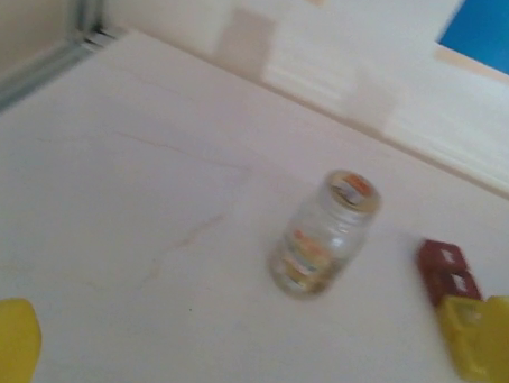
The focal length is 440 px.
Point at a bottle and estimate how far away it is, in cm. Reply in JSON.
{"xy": [323, 237], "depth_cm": 28.7}
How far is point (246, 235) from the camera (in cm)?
35.6
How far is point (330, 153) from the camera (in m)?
0.480
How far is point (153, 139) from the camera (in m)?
0.407
